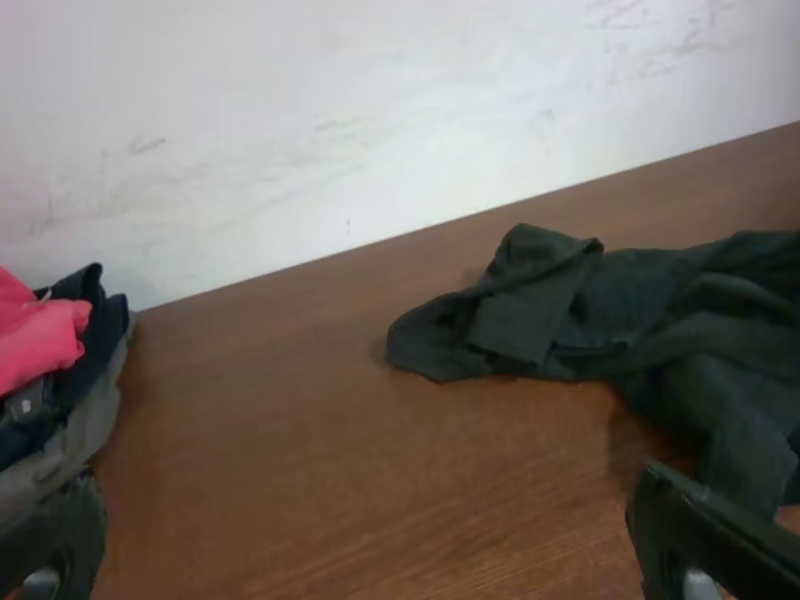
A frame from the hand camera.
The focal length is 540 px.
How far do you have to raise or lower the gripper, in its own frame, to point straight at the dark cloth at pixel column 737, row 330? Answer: 87 mm down
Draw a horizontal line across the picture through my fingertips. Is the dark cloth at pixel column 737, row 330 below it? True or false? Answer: False
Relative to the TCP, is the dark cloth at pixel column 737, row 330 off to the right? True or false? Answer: True
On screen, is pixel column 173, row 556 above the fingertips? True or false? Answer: False
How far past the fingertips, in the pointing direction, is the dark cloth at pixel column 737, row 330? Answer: 214 mm
